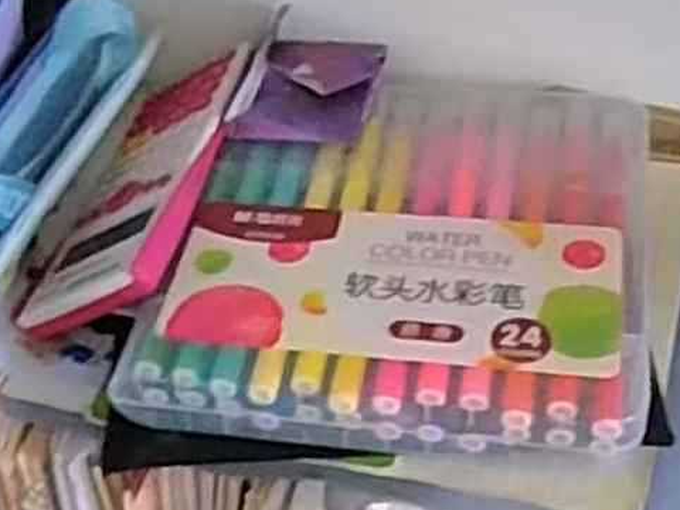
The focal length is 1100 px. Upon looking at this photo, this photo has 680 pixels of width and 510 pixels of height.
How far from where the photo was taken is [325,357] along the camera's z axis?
39.1cm

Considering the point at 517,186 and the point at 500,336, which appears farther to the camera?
the point at 517,186

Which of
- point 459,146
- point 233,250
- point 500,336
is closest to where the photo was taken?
point 500,336

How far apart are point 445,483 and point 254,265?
108mm

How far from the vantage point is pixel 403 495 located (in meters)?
0.40

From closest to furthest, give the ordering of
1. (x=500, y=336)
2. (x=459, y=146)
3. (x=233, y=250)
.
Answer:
(x=500, y=336) < (x=233, y=250) < (x=459, y=146)

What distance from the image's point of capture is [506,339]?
383 millimetres

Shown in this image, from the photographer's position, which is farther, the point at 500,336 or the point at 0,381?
the point at 0,381

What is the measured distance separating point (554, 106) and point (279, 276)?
151 millimetres

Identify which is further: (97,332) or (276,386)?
(97,332)

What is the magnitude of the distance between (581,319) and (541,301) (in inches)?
0.63

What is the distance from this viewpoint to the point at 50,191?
44.4 centimetres

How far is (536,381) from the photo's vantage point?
0.38 m

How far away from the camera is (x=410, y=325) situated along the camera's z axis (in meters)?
0.39

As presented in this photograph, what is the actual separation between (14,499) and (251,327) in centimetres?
13.5

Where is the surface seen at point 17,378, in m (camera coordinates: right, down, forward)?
(-0.133, 0.051, 0.447)

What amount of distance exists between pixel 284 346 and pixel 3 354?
130 mm

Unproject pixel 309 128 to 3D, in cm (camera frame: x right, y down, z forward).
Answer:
(-1.3, -5.4, 47.6)

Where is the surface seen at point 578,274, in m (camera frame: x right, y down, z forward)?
(0.087, 0.007, 0.403)

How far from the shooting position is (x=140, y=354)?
1.307ft

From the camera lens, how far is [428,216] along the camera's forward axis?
435 mm

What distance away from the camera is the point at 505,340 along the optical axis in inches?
15.05

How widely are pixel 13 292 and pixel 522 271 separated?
0.686 feet
